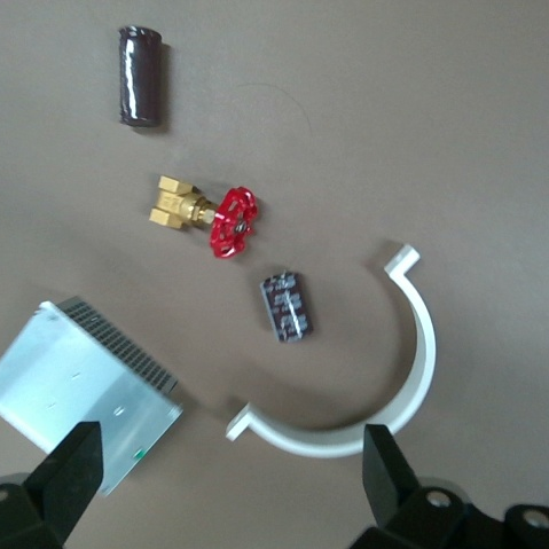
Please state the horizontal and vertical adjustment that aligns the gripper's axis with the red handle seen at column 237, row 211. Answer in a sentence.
The in-plane displacement from the gripper axis to the red handle seen at column 237, row 211 amounts to 5 mm to the left and 96 mm up.
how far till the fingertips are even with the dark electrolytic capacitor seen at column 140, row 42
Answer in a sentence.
To be level with the dark electrolytic capacitor seen at column 140, row 42, the gripper must still advance 151 mm.
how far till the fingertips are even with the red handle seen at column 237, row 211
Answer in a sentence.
To be level with the red handle seen at column 237, row 211, the gripper must still advance 144 mm.
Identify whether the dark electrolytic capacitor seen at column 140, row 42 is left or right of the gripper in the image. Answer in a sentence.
To line up with the dark electrolytic capacitor seen at column 140, row 42, the gripper must shift left.
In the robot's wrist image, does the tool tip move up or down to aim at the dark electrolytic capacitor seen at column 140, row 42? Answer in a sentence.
In the camera picture, the jaws need to travel toward the dark electrolytic capacitor seen at column 140, row 42 by going up.
